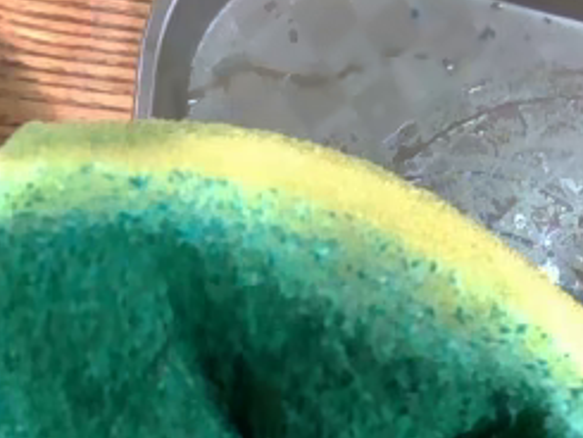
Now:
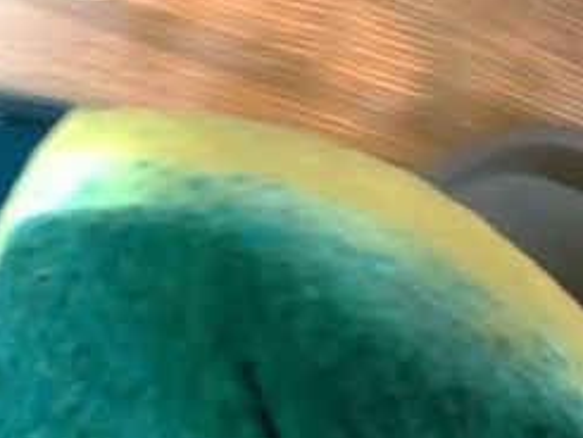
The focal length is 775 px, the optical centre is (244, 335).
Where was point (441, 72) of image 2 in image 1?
out of view
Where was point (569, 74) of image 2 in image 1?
out of view
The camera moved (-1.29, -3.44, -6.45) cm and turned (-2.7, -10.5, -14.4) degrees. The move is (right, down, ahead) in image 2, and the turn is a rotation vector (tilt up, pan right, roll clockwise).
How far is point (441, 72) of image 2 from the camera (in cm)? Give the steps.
Same point in image 1: out of view, so can't triangulate
Depth by eye: about 21.9 cm
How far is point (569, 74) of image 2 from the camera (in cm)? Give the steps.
Same point in image 1: out of view, so can't triangulate
Depth by eye: about 22.1 cm
